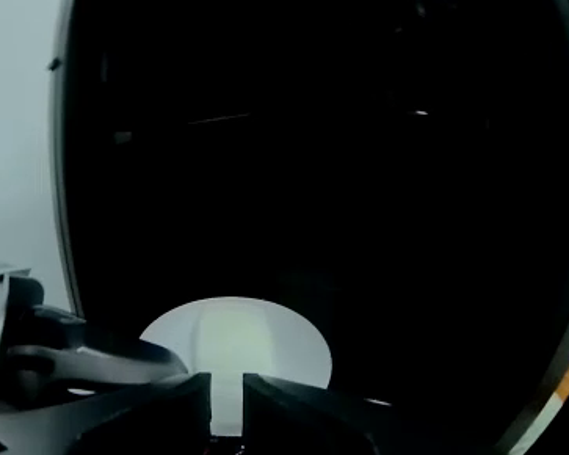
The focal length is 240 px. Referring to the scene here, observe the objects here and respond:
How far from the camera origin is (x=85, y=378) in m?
0.070

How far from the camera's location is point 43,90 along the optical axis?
0.427ft

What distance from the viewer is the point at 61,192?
14.6cm

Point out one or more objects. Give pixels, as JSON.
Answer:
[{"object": "plate", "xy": [232, 339]}]

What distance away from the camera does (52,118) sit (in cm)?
14.0

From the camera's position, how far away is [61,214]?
0.488ft
